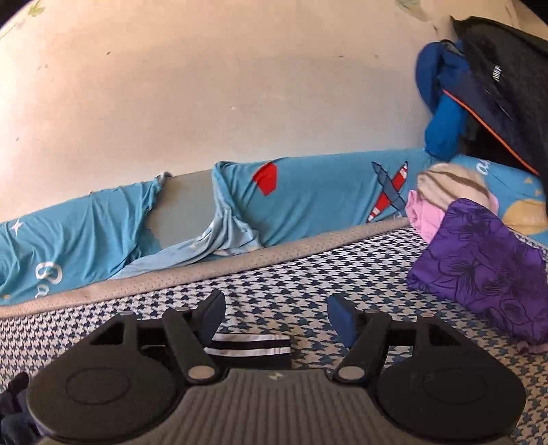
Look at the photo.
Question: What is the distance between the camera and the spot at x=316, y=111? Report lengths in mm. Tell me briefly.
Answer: Close to 532 mm.

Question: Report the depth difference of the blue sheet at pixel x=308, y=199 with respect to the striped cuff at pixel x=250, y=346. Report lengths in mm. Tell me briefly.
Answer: Roughly 215 mm.

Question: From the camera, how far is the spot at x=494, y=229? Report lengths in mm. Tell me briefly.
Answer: Looks like 328 mm.

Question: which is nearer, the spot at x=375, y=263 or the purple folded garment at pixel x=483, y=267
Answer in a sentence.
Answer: That would be the purple folded garment at pixel x=483, y=267.

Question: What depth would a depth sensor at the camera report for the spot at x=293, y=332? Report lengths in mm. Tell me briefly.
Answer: Maybe 299 mm.

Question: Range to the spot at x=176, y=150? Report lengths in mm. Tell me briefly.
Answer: Roughly 461 mm from the viewpoint.

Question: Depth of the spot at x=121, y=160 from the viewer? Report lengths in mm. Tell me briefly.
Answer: Looks like 427 mm.

